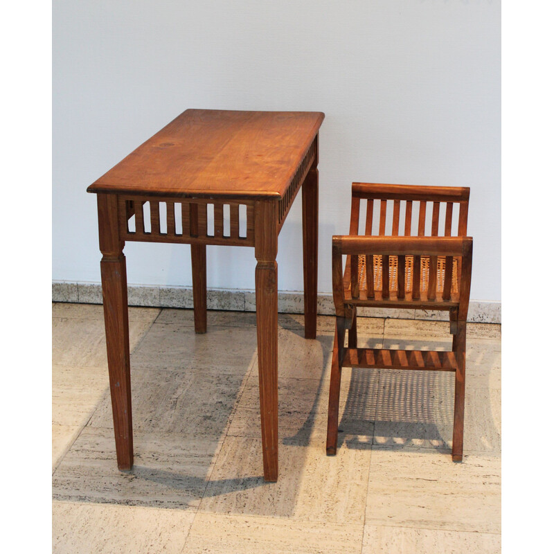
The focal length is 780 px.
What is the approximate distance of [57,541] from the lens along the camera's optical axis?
222 cm

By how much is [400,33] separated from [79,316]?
75.8 inches

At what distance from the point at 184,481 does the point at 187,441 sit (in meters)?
0.23

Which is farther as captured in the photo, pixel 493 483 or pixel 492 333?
pixel 492 333

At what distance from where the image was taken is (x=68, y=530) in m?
2.26

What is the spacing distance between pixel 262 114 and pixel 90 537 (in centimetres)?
177

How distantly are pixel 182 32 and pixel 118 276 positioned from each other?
1477mm

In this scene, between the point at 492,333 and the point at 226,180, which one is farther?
the point at 492,333

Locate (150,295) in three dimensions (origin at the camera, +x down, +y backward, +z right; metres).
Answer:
(0.09, -3.77, -0.61)

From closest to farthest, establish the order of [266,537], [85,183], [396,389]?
1. [266,537]
2. [396,389]
3. [85,183]

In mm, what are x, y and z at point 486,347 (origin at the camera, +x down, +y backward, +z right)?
(303, -3338, 893)

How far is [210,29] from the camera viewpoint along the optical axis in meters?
3.32

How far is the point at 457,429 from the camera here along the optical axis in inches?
100

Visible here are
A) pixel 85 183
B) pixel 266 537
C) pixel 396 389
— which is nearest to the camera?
pixel 266 537

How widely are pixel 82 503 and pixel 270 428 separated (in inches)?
24.2

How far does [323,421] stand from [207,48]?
1.66 meters

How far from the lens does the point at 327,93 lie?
131 inches

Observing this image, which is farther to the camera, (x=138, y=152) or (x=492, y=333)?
(x=492, y=333)

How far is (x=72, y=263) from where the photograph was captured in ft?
12.4

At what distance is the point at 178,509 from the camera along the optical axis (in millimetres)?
2346

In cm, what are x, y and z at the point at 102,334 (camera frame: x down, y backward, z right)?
(26, -351, -78)

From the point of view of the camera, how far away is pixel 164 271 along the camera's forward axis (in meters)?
3.74

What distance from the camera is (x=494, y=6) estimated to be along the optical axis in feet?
10.3
